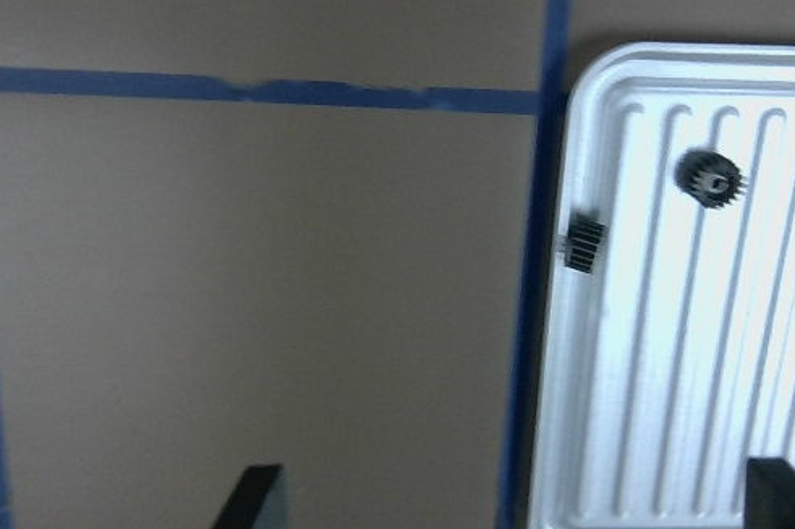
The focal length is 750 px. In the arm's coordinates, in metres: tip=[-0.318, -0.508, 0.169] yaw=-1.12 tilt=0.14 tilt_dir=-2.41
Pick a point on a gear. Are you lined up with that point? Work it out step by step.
Gear: pixel (705, 175)
Going straight down, the gripper lands at: (469, 249)
Error right in the picture ≈ 0.098 m
Error up in the picture ≈ 0.034 m
Picture right, in the arm's axes = (cos(yaw), sin(yaw)) = (cos(-1.12), sin(-1.12)) = (0.436, -0.900)
Picture up, in the arm's axes = (-sin(yaw), cos(yaw)) = (0.900, 0.436)
Move = error right × picture right + error up × picture up = 0.098 × (0.436, -0.900) + 0.034 × (0.900, 0.436) = (0.073, -0.073) m
Target = tip + move = (-0.318, -0.508) + (0.073, -0.073) = (-0.245, -0.581) m
Distance to move = √(0.073² + (-0.073)²) = 0.103 m
Lined up (within 0.02 m)? 0.103 ≥ 0.02, so no
